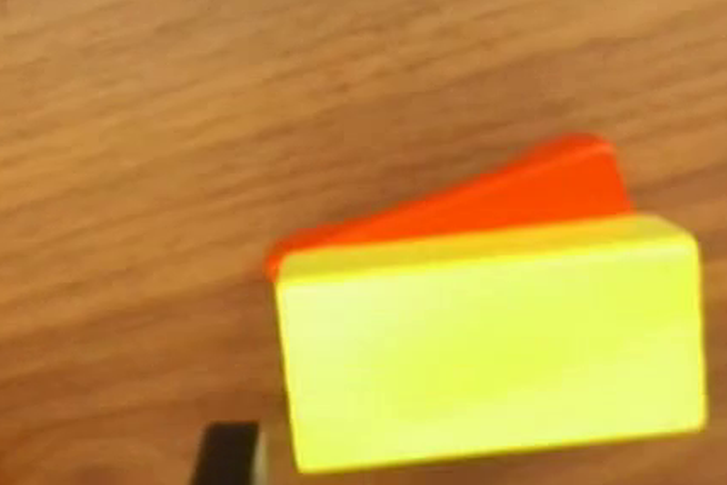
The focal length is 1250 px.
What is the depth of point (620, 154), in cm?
22.7
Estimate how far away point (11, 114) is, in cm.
22.5
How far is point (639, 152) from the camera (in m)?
0.23
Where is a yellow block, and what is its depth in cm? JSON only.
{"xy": [492, 342], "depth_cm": 18.0}
